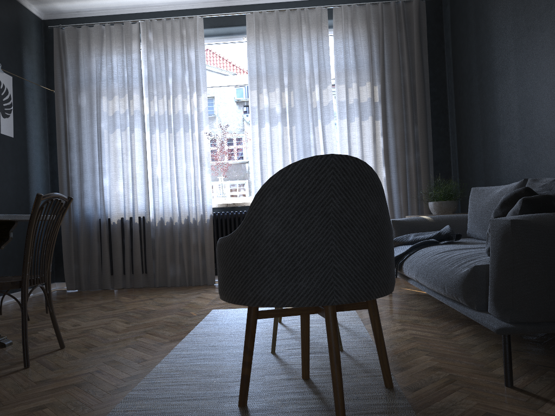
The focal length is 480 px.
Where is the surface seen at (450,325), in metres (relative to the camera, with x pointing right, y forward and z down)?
(0.95, 2.63, 0.60)

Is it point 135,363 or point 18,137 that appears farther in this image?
point 18,137

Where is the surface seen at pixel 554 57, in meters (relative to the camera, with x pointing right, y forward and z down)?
(1.68, 2.92, -0.96)

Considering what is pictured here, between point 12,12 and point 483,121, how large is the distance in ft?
14.9

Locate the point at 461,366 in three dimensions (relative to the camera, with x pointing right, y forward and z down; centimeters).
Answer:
(74, 192, 61)

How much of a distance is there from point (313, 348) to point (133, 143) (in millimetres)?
3437

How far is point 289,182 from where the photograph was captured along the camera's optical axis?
143cm

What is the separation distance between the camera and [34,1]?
4.92 metres

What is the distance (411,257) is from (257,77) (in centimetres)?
275

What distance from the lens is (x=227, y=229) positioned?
4.96 metres

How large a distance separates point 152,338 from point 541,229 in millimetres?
2029

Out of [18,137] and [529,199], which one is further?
[18,137]

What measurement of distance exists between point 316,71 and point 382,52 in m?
0.68

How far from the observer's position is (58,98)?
5037 millimetres

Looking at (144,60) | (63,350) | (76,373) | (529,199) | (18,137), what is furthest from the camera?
(144,60)

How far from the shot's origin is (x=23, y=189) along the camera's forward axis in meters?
4.72

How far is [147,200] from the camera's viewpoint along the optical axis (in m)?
4.96

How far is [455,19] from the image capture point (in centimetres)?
466

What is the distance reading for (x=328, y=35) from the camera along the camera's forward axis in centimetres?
491

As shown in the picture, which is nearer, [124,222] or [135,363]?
[135,363]

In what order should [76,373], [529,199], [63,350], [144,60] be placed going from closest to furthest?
1. [529,199]
2. [76,373]
3. [63,350]
4. [144,60]

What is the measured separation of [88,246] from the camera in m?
5.05

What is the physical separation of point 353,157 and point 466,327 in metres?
1.57
